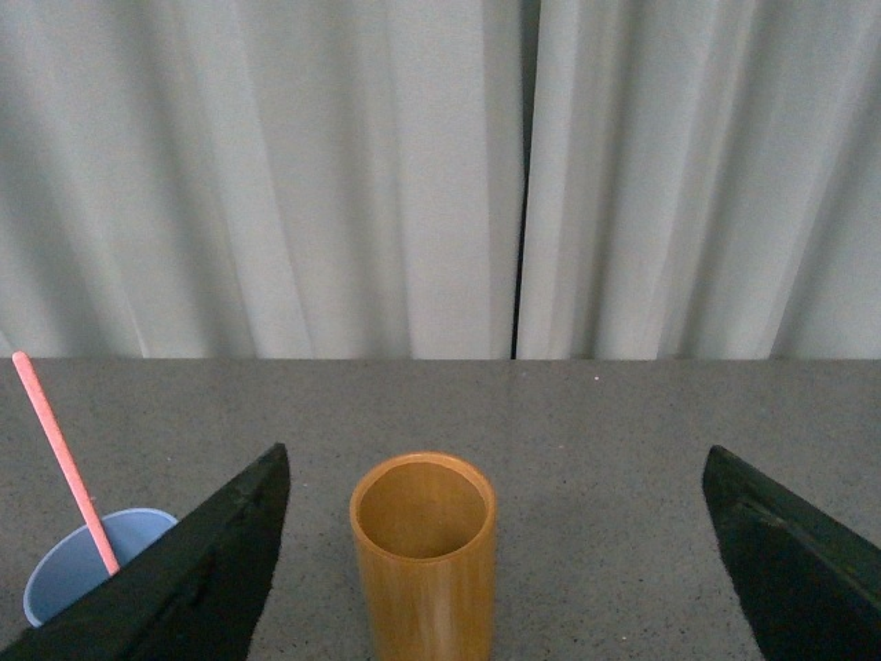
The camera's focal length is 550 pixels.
- TCP correction for the blue cup: Left by 22.8 centimetres, then down by 21.2 centimetres.
- Euclidean distance to the thin pink chopstick from fingertips: 29.5 centimetres.
- measured depth of the blue cup: 32.3 centimetres.
